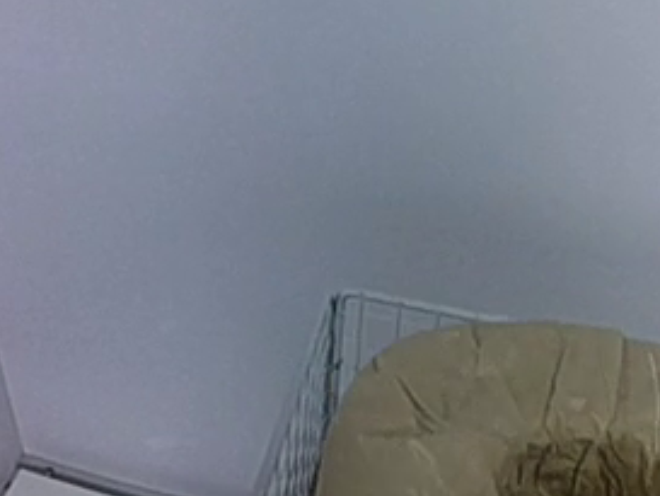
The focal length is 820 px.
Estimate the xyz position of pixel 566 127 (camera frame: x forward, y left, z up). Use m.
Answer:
(0.515, -0.154, 0.078)

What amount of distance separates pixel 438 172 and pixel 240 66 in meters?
0.152

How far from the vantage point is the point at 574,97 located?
50.4cm

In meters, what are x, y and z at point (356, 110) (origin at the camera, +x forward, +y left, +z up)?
(0.542, -0.017, 0.091)

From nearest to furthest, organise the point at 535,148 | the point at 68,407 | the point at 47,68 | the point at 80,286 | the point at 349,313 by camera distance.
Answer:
1. the point at 349,313
2. the point at 535,148
3. the point at 47,68
4. the point at 80,286
5. the point at 68,407

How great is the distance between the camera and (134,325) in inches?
27.13

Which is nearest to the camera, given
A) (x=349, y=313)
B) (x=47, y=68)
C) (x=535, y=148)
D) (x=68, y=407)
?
(x=349, y=313)

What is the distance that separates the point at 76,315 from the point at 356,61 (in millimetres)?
348

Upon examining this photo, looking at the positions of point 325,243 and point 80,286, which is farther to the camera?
point 80,286

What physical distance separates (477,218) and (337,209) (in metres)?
0.099

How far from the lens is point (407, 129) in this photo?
1.776 ft

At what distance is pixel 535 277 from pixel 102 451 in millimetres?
468

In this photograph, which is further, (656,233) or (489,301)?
(489,301)

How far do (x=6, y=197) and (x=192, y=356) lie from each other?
0.204 metres

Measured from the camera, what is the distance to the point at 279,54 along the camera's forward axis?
0.533 m

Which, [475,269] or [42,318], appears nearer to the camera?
[475,269]

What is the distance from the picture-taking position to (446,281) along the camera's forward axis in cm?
59.9

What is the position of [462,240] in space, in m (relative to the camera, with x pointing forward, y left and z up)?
(0.578, -0.094, 0.005)

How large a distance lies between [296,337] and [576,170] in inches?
10.23

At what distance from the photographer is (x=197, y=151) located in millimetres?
586

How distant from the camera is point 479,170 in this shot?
546mm

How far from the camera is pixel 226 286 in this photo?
25.37 inches

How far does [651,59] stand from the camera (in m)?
0.478
